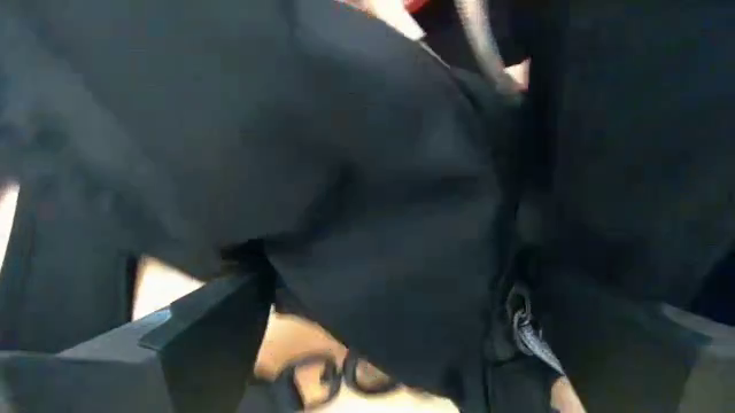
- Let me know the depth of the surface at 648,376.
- It's roughly 6.6 cm from the lens.
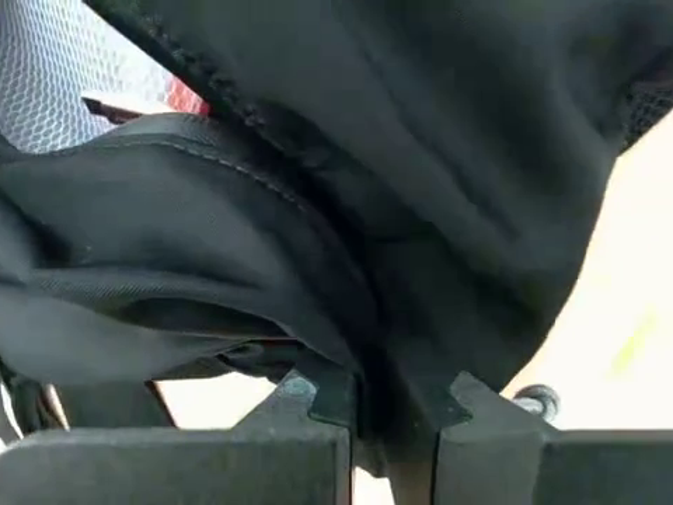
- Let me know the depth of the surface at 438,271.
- It's roughly 11.5 cm from the lens.
